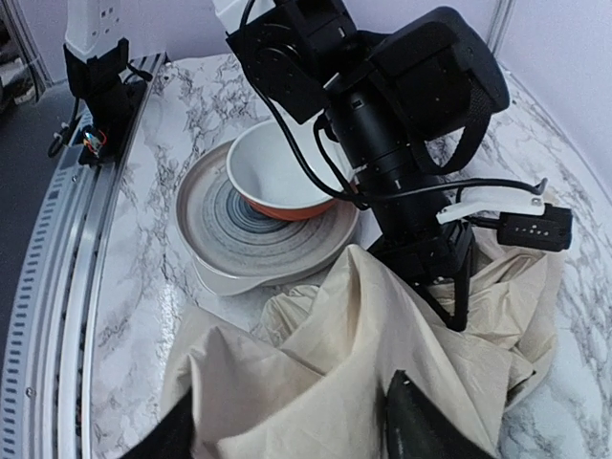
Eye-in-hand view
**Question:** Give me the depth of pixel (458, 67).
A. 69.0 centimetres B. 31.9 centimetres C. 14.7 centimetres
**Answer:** C

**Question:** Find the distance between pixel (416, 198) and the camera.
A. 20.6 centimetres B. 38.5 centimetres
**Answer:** A

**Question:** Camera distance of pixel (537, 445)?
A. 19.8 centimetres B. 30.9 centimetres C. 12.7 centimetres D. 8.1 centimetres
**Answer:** A

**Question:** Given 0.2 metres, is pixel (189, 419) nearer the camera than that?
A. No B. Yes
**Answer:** B

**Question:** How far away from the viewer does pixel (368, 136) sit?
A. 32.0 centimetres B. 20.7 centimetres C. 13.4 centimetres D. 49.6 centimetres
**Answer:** B

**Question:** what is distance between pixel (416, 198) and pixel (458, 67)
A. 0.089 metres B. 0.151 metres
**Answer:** A

